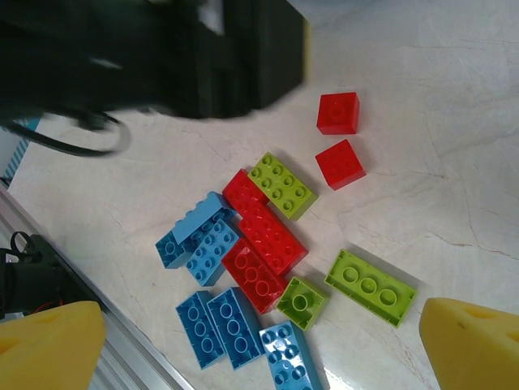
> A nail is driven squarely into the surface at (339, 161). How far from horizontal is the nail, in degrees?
89 deg
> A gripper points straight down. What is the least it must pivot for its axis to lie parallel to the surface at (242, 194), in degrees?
88 deg
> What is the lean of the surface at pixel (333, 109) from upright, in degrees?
89 deg
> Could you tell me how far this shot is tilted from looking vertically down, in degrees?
30 deg
